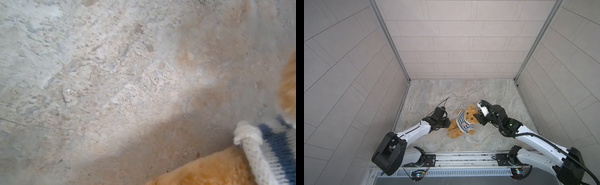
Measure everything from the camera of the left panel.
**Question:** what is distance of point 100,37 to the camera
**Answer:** 5.1 in.

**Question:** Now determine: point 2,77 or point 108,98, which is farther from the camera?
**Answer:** That would be point 108,98.

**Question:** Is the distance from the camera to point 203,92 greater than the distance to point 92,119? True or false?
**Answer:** true

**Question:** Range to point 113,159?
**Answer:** Close to 4.8 in.

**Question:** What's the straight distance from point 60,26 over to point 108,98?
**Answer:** Around 1.8 in, point to point.

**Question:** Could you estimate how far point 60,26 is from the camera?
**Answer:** It's roughly 4.7 in from the lens.

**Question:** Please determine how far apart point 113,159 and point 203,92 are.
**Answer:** Just about 3.3 in.

